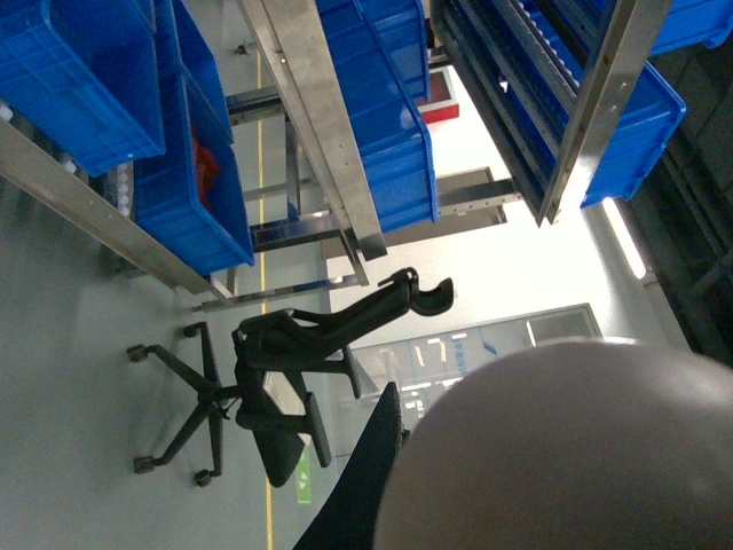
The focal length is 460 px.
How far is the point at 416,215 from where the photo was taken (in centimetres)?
126.5

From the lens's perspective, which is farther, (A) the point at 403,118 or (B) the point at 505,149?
(B) the point at 505,149

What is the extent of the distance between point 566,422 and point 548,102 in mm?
1313

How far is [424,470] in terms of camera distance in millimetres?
88

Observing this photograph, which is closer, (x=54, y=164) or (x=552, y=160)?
(x=54, y=164)

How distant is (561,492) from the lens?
0.242 ft

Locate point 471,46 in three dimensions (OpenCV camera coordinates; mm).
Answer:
(323, -820, 1565)

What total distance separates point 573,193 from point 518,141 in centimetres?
31.4

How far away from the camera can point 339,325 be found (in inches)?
65.03

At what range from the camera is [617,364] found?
0.09 meters

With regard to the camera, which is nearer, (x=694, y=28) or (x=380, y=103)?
(x=694, y=28)

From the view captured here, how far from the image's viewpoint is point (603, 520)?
0.07 m

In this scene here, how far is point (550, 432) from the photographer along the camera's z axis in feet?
0.27

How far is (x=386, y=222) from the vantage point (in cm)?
126.6

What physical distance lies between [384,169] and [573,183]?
0.49 meters

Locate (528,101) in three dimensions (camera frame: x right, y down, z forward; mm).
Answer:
(419, -509, 1264)

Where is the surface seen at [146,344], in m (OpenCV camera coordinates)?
(-0.871, 0.226, 1.721)

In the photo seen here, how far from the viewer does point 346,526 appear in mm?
104

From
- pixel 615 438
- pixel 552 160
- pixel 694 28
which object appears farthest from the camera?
pixel 552 160

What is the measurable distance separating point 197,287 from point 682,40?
1.34 metres

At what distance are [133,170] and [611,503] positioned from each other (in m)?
1.31

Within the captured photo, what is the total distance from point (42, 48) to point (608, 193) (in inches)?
51.47

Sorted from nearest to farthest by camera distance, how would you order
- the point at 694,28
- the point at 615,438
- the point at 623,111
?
the point at 615,438 < the point at 694,28 < the point at 623,111
